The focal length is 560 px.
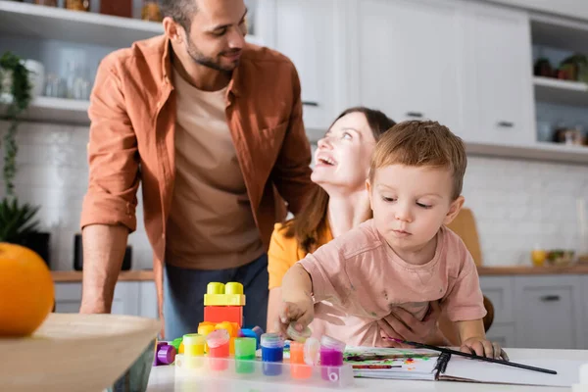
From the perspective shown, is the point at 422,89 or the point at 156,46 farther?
the point at 422,89

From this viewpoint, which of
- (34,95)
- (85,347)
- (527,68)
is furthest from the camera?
(527,68)

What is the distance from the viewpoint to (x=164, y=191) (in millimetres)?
1721

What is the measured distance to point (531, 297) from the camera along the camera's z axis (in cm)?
336

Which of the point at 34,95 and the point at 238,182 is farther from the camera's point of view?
the point at 34,95

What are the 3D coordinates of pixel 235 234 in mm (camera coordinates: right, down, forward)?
(-202, 134, 1925)

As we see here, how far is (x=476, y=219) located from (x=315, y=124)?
1.56m

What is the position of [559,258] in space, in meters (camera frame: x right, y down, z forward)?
(1.75, 0.41, 3.68)

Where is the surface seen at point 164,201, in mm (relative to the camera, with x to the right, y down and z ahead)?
(-402, 17, 1722)

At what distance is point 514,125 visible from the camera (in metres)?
3.75

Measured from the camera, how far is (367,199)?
1.38 meters

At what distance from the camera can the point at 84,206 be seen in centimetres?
157

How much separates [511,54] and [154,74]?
2868mm

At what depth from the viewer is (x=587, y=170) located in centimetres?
445

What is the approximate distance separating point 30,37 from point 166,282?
1923 mm

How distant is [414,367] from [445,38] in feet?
10.6

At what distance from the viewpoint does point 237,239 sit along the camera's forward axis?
6.29ft

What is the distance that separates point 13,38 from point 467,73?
9.00 feet

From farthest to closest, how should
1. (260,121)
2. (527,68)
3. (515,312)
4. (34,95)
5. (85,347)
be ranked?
(527,68), (515,312), (34,95), (260,121), (85,347)

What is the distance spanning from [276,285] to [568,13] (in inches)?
141

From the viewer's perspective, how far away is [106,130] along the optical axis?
171 cm

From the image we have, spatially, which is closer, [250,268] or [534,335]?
[250,268]

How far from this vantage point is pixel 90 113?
177 centimetres
